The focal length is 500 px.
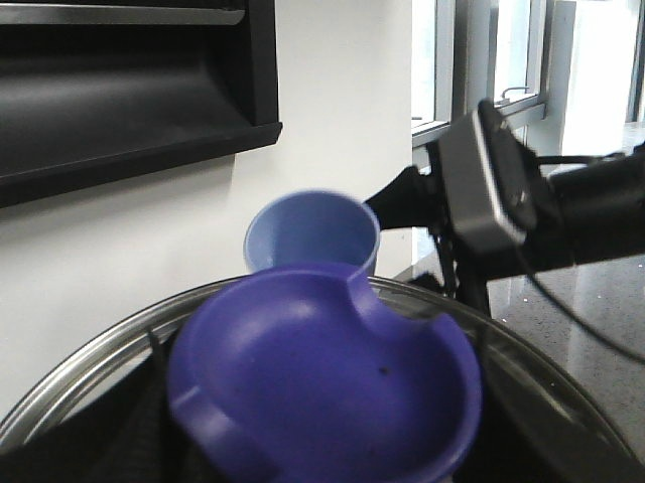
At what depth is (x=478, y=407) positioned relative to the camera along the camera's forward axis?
93 millimetres

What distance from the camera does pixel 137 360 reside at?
9.1 centimetres

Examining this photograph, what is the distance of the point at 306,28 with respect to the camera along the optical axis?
0.612 metres

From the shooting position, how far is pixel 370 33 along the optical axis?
70.9 centimetres

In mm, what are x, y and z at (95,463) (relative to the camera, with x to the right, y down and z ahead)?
(-34, 36, 75)

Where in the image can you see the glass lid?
[544, 378]

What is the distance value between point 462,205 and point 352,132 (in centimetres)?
48.4

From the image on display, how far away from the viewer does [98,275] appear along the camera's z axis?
1.529 feet

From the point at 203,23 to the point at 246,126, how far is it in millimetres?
100

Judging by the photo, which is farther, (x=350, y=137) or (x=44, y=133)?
(x=350, y=137)

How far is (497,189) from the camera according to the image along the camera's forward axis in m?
0.236

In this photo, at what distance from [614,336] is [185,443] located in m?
0.730

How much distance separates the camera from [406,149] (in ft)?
2.782

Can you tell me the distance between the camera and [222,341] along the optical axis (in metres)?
0.110

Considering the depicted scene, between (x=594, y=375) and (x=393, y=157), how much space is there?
420 mm

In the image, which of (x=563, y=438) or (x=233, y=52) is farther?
(x=233, y=52)

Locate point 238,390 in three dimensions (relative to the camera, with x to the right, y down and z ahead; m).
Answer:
(-0.018, 0.035, 0.104)

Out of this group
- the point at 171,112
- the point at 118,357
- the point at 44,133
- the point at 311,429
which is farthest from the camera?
the point at 171,112
